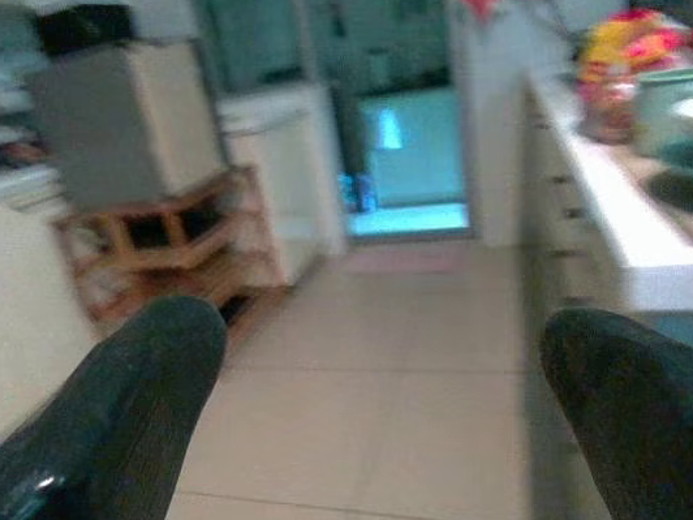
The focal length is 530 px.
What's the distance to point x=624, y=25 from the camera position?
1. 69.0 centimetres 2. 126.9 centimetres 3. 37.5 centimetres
1. 69.0 centimetres
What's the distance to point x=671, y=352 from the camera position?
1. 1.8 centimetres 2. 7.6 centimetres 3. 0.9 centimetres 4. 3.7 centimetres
2. 7.6 centimetres
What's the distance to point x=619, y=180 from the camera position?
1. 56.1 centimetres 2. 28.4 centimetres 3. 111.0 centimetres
1. 56.1 centimetres
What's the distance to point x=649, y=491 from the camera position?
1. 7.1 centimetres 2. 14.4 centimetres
1. 7.1 centimetres
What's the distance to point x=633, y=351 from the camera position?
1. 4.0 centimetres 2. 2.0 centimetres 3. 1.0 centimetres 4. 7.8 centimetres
4. 7.8 centimetres
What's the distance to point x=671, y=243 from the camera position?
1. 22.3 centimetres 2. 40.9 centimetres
2. 40.9 centimetres
